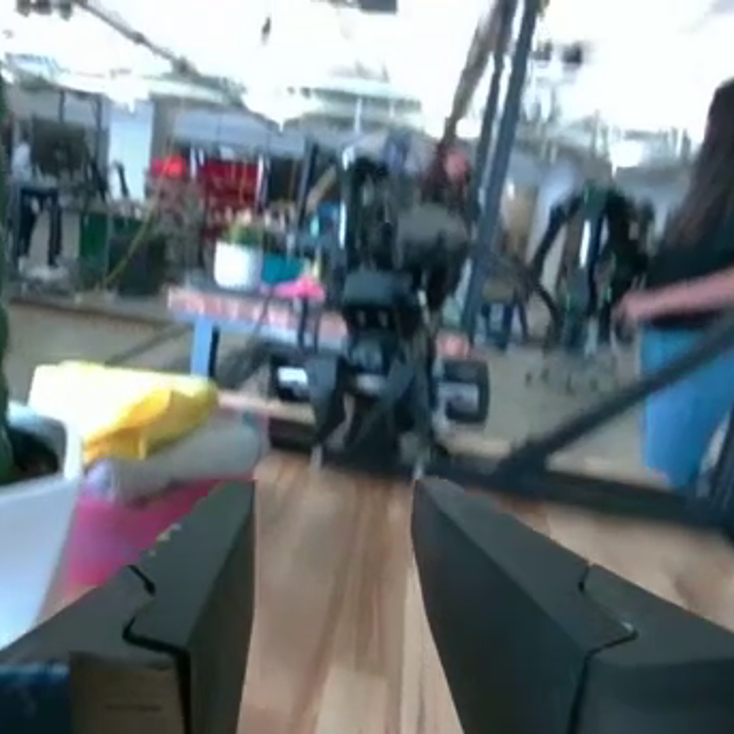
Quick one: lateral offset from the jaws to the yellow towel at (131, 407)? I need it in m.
left 0.109
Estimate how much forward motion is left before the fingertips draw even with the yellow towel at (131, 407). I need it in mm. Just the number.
324
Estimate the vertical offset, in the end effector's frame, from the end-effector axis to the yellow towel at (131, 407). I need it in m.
down 0.108
